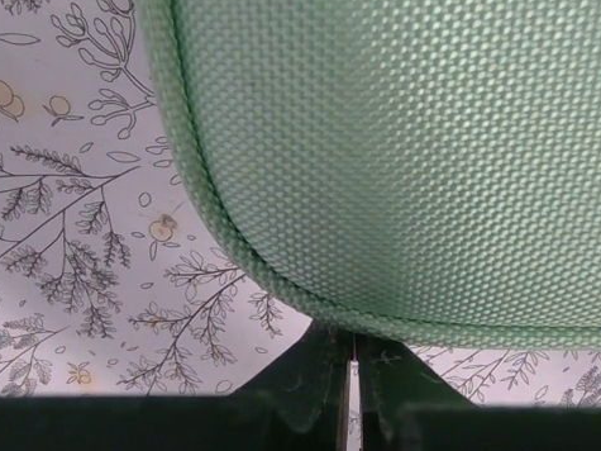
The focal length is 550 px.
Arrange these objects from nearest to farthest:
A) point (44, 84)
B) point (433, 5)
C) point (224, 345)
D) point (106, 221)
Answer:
point (433, 5) → point (44, 84) → point (106, 221) → point (224, 345)

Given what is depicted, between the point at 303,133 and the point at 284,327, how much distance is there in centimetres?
15.3

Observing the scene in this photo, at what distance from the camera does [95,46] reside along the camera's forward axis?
0.595 ft

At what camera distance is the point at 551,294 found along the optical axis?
0.301ft

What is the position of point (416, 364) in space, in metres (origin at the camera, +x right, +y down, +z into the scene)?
(0.020, 0.024, 0.093)

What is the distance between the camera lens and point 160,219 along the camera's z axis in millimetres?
211

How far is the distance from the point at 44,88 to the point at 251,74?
135 millimetres

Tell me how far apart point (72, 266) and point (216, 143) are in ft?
0.532

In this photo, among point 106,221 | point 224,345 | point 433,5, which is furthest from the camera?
point 224,345

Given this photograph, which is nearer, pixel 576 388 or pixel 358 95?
pixel 358 95

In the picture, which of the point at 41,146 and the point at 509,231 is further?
the point at 41,146

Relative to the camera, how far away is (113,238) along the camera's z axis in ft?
0.718

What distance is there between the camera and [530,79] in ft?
0.255

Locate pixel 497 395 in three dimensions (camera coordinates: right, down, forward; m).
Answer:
(0.087, 0.075, 0.230)

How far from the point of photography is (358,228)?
9.2 cm

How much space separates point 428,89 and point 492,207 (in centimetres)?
2.2

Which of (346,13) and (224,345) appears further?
(224,345)

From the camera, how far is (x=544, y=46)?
7.6cm

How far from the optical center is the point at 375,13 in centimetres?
7.7

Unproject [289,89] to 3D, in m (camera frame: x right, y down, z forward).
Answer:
(-0.001, -0.020, 0.083)

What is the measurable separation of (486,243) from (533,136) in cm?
2.0

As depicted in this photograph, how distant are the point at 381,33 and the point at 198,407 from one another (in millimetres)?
61

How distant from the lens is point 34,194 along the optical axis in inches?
8.42
